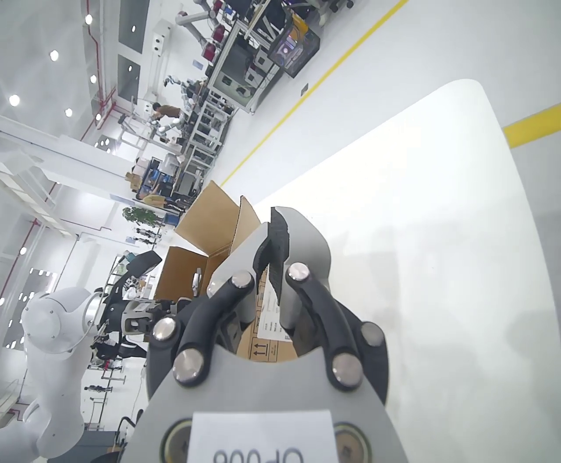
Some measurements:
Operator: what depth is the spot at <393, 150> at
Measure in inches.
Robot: 15 in
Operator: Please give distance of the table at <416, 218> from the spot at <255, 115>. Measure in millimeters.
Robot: 3920 mm
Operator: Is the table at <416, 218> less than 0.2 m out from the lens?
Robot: no
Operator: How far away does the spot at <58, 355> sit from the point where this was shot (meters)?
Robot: 0.33 m
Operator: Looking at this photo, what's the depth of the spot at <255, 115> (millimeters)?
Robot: 3701 mm
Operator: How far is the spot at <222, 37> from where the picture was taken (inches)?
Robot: 117 in
